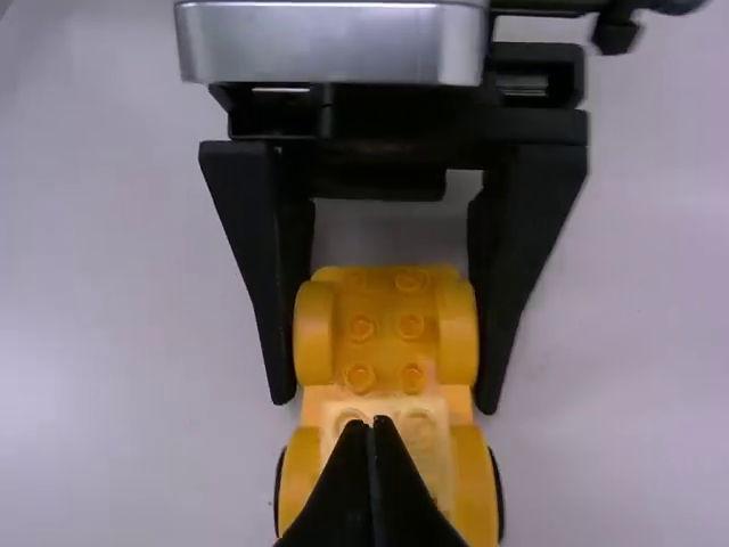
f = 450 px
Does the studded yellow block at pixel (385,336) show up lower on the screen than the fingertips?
no
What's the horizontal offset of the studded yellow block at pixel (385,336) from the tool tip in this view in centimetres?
0.5 cm right
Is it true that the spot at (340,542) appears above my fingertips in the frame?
no
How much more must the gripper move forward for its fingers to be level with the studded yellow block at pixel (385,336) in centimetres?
4.2 cm
